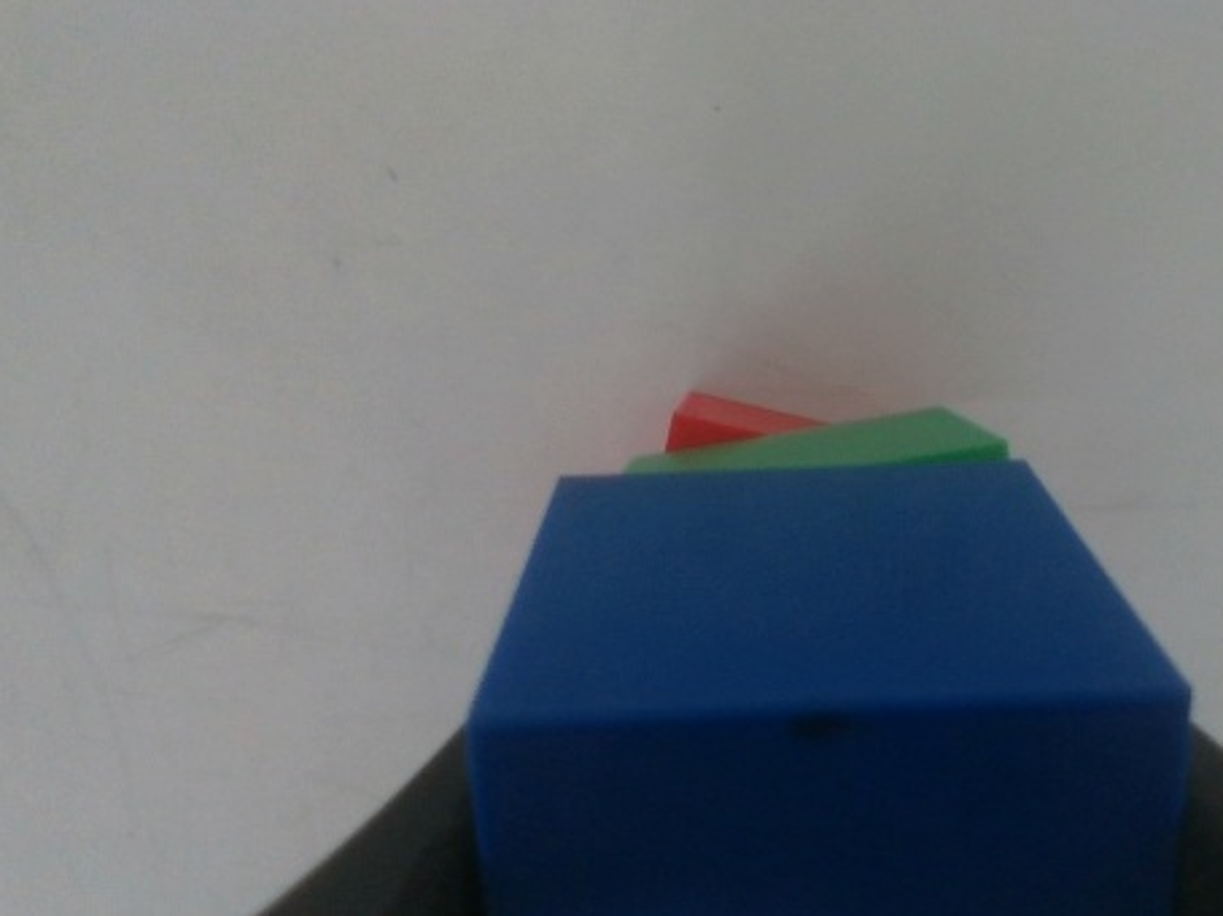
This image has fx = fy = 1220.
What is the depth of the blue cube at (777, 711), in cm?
9.5
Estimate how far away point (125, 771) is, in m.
0.249
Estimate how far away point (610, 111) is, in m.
0.238
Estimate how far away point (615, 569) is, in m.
0.114
